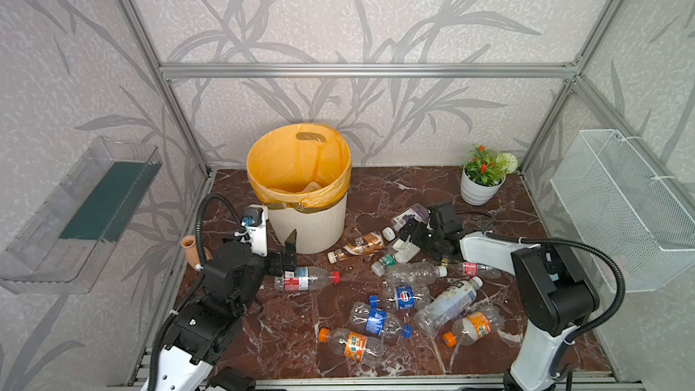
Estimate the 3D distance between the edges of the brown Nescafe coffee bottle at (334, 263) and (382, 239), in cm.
15.3
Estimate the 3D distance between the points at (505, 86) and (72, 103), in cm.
111.2
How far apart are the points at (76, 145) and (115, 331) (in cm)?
44.8
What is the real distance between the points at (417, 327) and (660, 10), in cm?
90.7
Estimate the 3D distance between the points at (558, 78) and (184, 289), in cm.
124.4
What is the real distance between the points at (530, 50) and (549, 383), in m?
0.835
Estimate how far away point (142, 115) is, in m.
0.921
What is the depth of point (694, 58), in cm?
66.6
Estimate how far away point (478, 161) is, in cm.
101.8
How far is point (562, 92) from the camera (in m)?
1.015
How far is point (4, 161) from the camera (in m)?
0.555
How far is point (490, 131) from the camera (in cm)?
116.4
